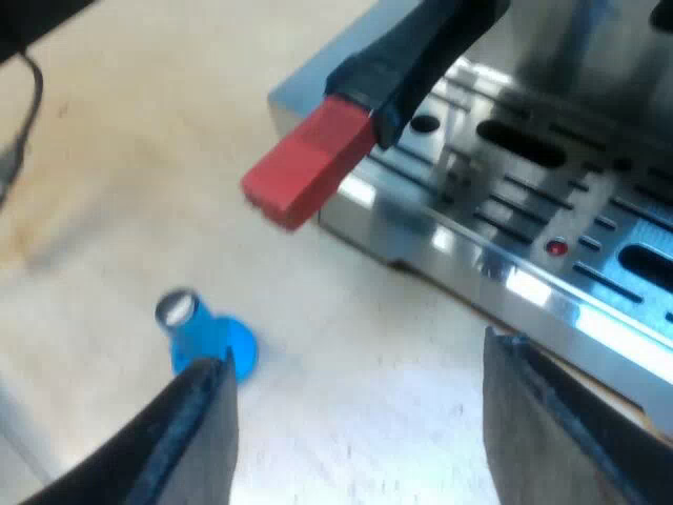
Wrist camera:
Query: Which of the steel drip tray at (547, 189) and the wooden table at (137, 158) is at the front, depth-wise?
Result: steel drip tray
